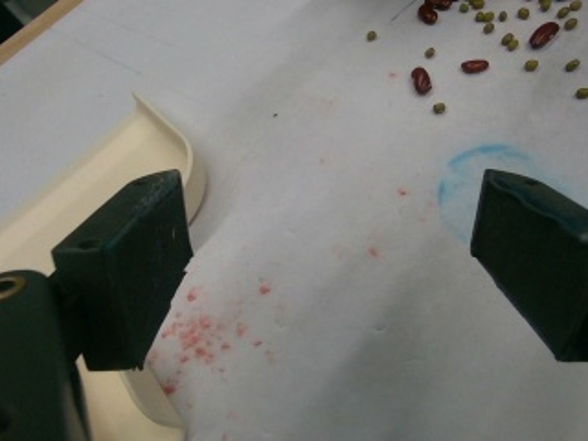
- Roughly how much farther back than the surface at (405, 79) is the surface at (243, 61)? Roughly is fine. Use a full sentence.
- The camera's distance to the surface at (243, 61) is greater than its distance to the surface at (405, 79) by 2 inches.
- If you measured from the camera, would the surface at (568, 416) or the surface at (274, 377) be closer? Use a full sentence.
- Out of the surface at (568, 416) and the surface at (274, 377), closest to the camera is the surface at (568, 416).
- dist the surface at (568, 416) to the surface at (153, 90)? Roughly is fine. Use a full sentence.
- The surface at (568, 416) and the surface at (153, 90) sit about 10 inches from each other.
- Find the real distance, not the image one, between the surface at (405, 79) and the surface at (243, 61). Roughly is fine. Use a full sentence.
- The distance separating the surface at (405, 79) and the surface at (243, 61) is roughly 4 inches.
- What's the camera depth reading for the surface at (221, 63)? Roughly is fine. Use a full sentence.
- The surface at (221, 63) is at a depth of 10 inches.
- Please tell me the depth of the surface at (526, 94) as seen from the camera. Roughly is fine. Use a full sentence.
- In camera coordinates, the surface at (526, 94) has a depth of 7 inches.
